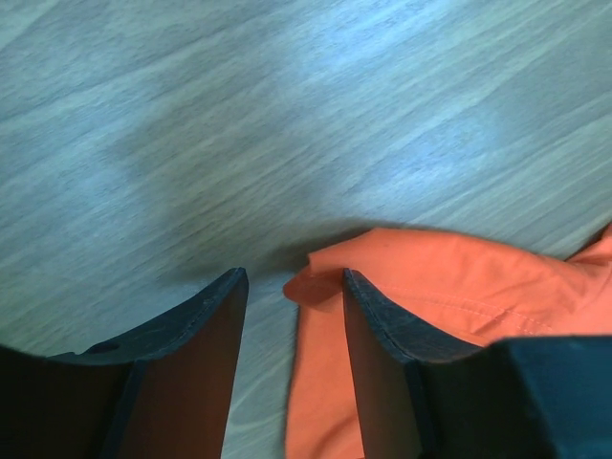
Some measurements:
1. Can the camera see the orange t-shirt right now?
Yes
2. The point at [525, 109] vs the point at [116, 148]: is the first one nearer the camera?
No
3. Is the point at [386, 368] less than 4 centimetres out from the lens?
No
